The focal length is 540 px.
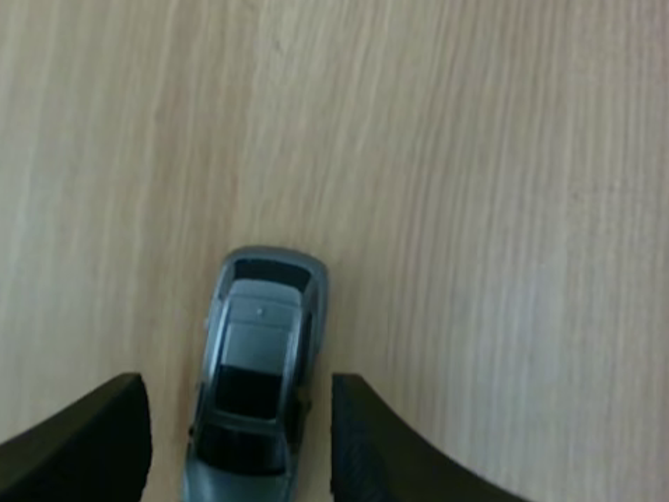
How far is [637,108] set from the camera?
14.7 centimetres

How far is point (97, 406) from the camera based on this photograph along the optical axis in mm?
105

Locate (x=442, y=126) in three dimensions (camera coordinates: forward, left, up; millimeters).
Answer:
(143, -28, 33)

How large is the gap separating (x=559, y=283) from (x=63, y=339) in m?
0.128

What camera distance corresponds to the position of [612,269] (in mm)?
144

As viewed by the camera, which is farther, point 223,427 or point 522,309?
point 522,309

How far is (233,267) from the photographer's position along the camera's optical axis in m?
0.122

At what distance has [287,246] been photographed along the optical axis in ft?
0.456

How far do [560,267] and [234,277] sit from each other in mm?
84

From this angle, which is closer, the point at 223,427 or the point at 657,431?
the point at 223,427

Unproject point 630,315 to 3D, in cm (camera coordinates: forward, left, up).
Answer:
(14.4, -7.6, -1.7)

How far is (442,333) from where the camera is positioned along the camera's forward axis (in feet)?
0.461

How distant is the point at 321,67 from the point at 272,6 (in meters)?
0.021

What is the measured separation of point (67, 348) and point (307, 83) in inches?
3.63

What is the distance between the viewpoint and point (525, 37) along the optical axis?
146 mm

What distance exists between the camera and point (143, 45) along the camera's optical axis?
0.456 ft

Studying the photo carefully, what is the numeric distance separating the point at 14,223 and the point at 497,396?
13.2cm

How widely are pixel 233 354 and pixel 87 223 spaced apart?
55 mm

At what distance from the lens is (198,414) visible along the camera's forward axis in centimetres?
11.8

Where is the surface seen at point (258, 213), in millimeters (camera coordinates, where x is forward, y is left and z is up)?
(139, 20, 10)

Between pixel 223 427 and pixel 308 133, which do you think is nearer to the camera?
pixel 223 427
